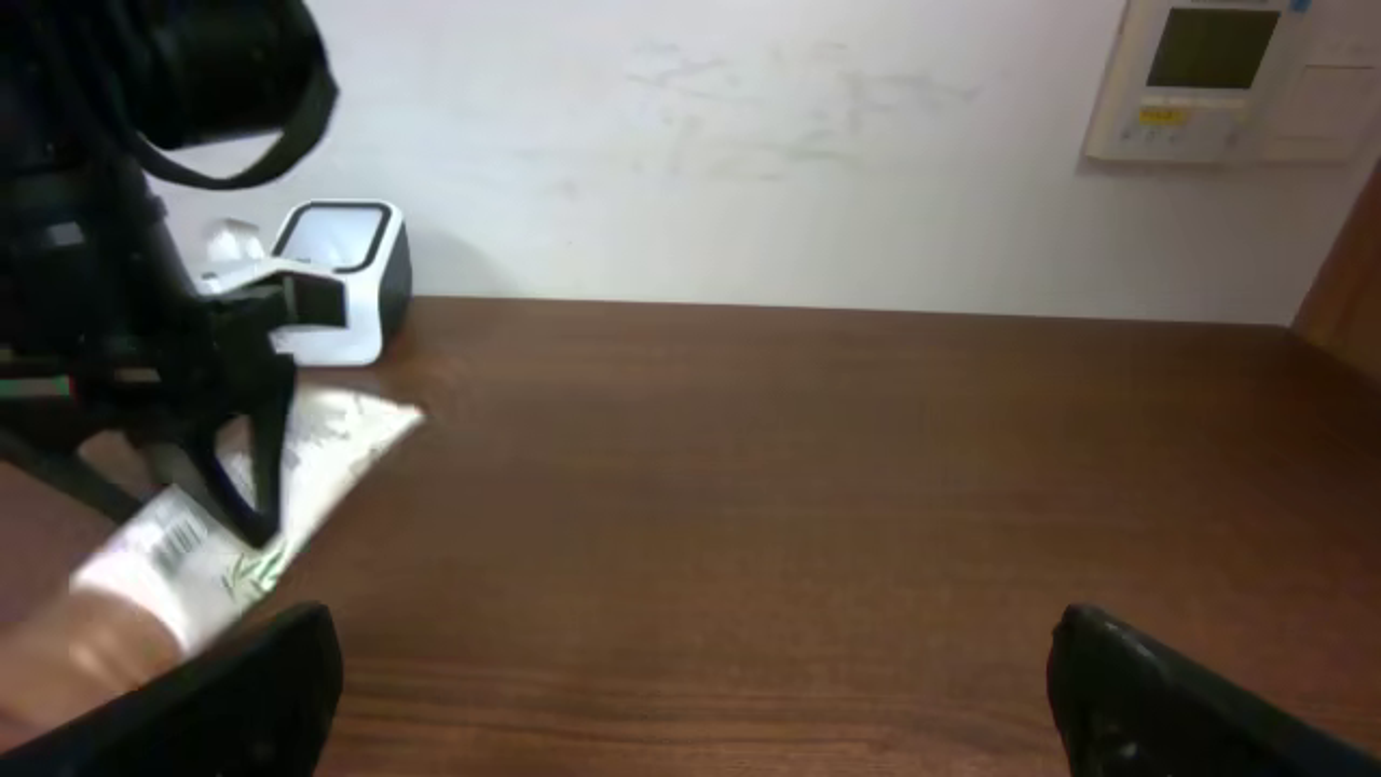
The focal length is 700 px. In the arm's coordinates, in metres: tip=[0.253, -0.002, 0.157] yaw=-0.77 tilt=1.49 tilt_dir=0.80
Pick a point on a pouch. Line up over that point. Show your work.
Pouch: at (322, 458)
Spot straight below the gripper: below the picture
Offset right in the picture ≈ -0.183 m
Offset up in the picture ≈ 0.228 m
Picture right, in the arm's axes = (cos(yaw), sin(yaw)) = (cos(-0.77), sin(-0.77)) = (0.718, -0.696)
Picture up, in the arm's axes = (-sin(yaw), cos(yaw)) = (0.696, 0.718)
Move = offset right × picture right + offset up × picture up = -0.183 × (0.718, -0.696) + 0.228 × (0.696, 0.718) = (0.027, 0.291) m
Goal = tip + move = (0.253, -0.002) + (0.027, 0.291) = (0.280, 0.289) m
Distance to move = √(0.027² + 0.291²) = 0.292 m
Lined up before moving (within 0.02 m)? 0.292 ≥ 0.02, so no
